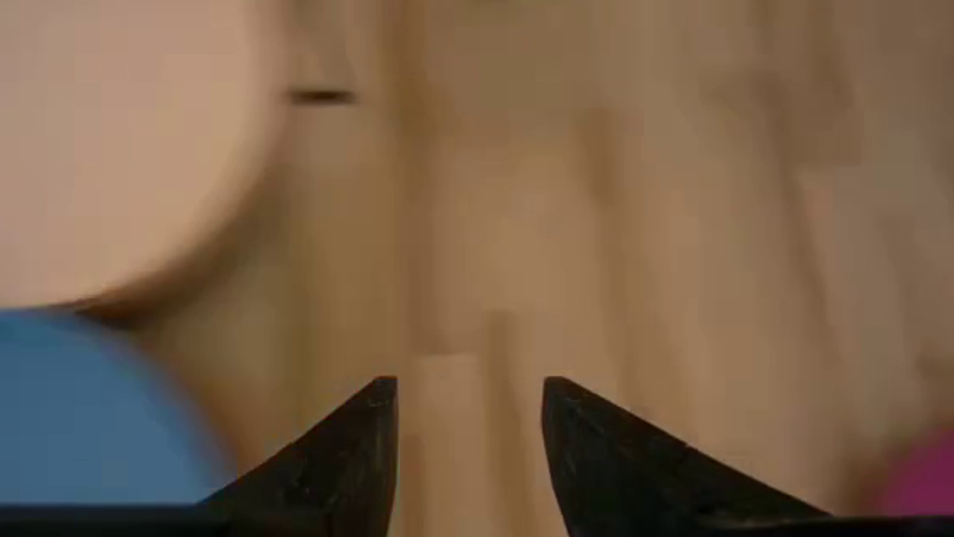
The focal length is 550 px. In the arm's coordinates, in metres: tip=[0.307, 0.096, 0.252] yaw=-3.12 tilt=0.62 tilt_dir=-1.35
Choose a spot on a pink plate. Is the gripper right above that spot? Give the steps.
Pink plate: pixel (936, 480)
Going straight down, the gripper lands at: (503, 439)
Error right in the image: about 0.250 m
Error up in the image: about -0.025 m
Image right, in the arm's axes = (cos(yaw), sin(yaw)) = (cos(-3.12), sin(-3.12)) = (-1.000, -0.022)
Image up, in the arm's axes = (-sin(yaw), cos(yaw)) = (0.022, -1.000)
Move = error right * image right + error up * image up = 0.250 * (-1.000, -0.022) + (-0.025) * (0.022, -1.000) = (-0.251, 0.020) m
New position = tip + move = (0.307, 0.096) + (-0.251, 0.020) = (0.056, 0.116) m
Distance to move = sqrt((-0.251)^2 + 0.020^2) = 0.252 m
Lined up (within 0.02 m)? 0.252 >= 0.02, so no
